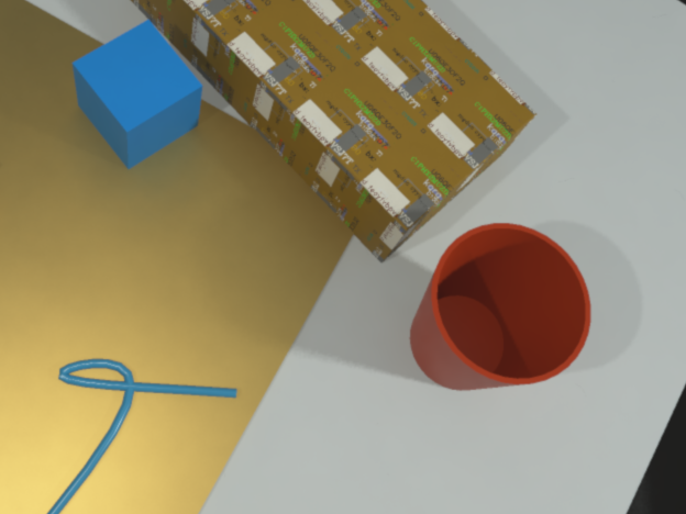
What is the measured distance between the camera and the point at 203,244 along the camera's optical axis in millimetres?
546

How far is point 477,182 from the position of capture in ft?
1.961

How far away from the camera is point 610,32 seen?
2.151 ft

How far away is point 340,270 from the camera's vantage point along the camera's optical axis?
0.561 metres

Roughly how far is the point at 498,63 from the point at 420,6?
0.093 meters

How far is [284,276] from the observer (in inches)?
21.64

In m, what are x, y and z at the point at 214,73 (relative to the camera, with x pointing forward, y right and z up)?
(0.565, -0.077, 0.111)

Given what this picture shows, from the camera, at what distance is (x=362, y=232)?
1.829 ft

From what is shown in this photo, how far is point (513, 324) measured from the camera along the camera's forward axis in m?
0.552

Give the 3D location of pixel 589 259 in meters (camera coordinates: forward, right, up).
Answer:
(0.596, 0.156, -0.002)

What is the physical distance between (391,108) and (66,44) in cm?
20.5

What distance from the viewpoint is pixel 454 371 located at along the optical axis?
49.4cm

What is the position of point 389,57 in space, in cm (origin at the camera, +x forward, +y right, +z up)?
(54.4, 2.7, 11.6)

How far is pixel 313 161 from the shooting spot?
54.3 centimetres
